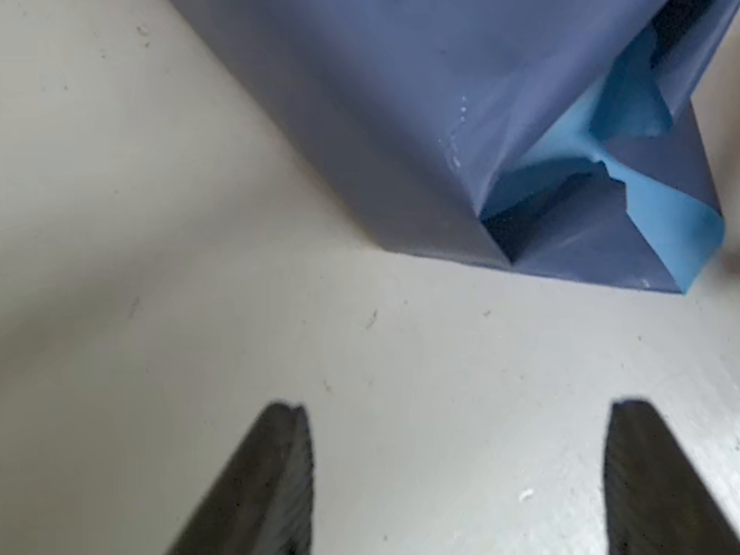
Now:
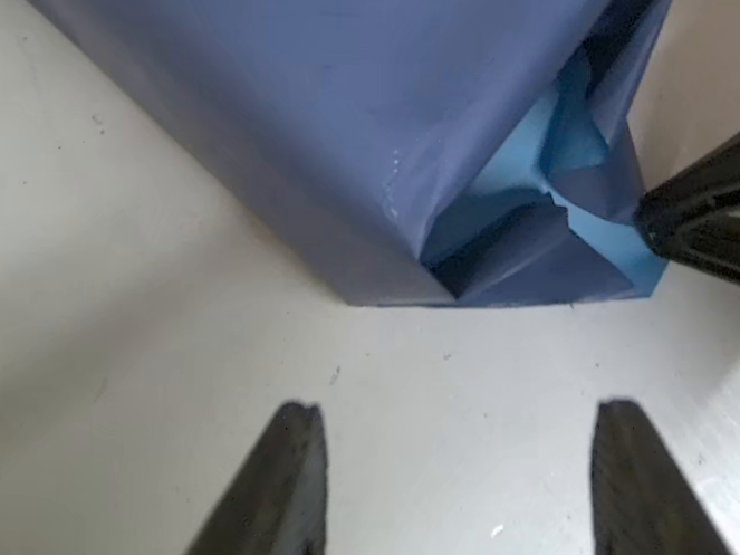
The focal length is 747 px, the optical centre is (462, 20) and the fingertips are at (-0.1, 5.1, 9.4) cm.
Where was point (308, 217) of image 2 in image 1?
[359, 158]
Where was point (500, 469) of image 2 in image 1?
[533, 433]
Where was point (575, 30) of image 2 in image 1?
out of view
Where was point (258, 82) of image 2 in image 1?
[329, 10]
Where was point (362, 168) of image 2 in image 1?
[426, 112]
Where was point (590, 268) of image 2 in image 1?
[635, 249]
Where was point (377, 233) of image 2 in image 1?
[435, 183]
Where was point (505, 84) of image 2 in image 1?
[585, 39]
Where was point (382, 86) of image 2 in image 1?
[453, 27]
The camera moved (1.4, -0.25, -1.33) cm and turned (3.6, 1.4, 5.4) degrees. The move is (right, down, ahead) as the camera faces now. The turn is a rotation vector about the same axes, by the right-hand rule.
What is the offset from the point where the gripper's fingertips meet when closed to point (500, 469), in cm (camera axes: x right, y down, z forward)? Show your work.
Same point in image 1: (533, 433)
Lens distortion: small
Without the rotation = (533, 433) rotated by (-3.6, -1.4, -5.4) degrees = (559, 487)
Parallax in x = 559 - 500 = 59 px
Pixels from centre = 559 - 462 = 97 px
Depth = (focal length × move right - pixels from centre × move ahead) / parallax = (747 × 1.4 - 97 × (-1.33)) / 59 = (1045.8 - (-129.01)) / 59 = 1174.81 / 59 = 19.9 cm
Right of the camera ≈ 1.0 cm
Down from the camera ≈ 11.2 cm
From the fingertips = (right, down, depth) - fingertips = (1.0, 11.2, 19.9) - (-0.1, 5.1, 9.4) = (1.1, 6.1, 10.5) cm
Would closing now pinch that exact spot? no
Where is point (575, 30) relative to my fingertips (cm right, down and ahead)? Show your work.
Same point in image 1: out of view, so can't triangulate
Depth ≈ 18.4 cm
Right of the camera = (x - centre x) × depth / focal length = (575 - 462) × 18.4 / 747 = 2.8 cm
Down from the camera = (y - centre y) × depth / focal length = (30 - 20) × 18.4 / 747 = 0.2 cm
From the fingertips = (right, down, depth) - fingertips = (2.8, 0.2, 18.4) - (-0.1, 5.1, 9.4) = (2.9, -4.9, 9.0) cm
Would closing now pinch that exact spot? no
